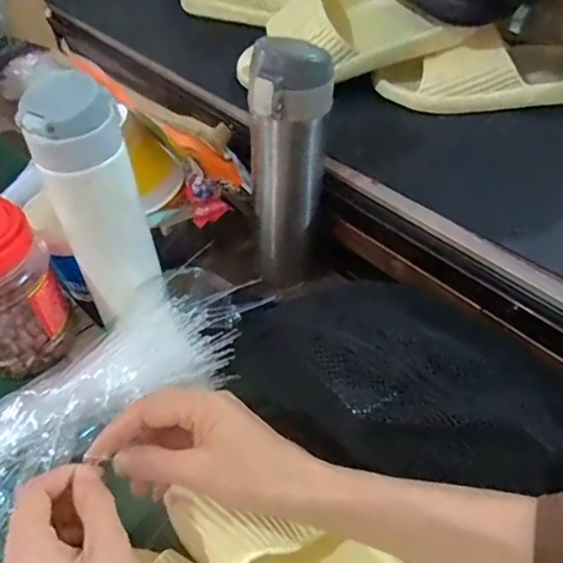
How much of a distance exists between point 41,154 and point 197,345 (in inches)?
7.26

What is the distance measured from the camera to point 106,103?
1.278 feet

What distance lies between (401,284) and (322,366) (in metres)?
0.138

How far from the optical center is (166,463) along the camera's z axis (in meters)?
0.337

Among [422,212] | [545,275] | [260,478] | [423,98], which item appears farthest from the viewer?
[423,98]

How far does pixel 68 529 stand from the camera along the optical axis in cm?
32.6

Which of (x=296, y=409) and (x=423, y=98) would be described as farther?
(x=423, y=98)

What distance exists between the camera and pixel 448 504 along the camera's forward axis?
32.8cm

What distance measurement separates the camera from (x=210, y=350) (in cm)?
46.5

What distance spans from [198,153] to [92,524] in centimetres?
29.4

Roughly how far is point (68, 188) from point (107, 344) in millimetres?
123

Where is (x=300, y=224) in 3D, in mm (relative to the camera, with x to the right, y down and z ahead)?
(17, -52, 523)

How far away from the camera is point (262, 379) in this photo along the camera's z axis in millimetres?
455

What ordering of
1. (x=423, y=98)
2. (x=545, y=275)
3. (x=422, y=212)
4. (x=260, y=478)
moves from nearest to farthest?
(x=260, y=478) < (x=545, y=275) < (x=422, y=212) < (x=423, y=98)

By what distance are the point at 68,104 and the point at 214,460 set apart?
0.244 metres

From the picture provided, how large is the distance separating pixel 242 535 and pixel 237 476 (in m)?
0.043

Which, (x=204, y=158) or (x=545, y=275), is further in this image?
(x=204, y=158)

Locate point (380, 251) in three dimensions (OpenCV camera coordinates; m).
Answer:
(0.091, -0.027, 0.519)

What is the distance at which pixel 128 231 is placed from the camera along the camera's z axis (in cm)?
44.9

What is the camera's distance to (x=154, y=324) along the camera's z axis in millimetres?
460

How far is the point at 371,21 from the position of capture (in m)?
0.590

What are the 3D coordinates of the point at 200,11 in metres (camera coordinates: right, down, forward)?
(-0.106, -0.354, 0.749)
